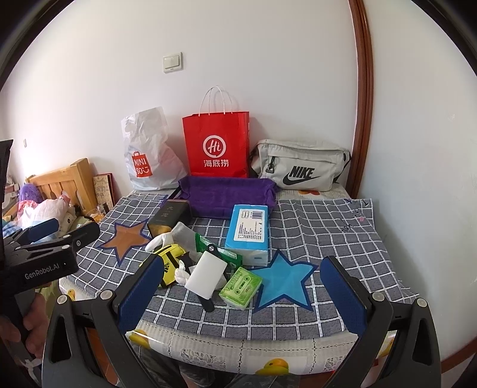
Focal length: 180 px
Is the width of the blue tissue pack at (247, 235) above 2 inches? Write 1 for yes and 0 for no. 1
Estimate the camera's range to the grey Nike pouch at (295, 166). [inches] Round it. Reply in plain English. It's 25 inches away.
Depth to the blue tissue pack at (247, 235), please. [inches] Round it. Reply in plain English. Estimated at 15 inches.
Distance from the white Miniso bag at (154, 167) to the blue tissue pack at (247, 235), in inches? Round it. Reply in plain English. That's roughly 17 inches.
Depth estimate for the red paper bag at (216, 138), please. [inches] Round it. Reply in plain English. It's 25 inches away.
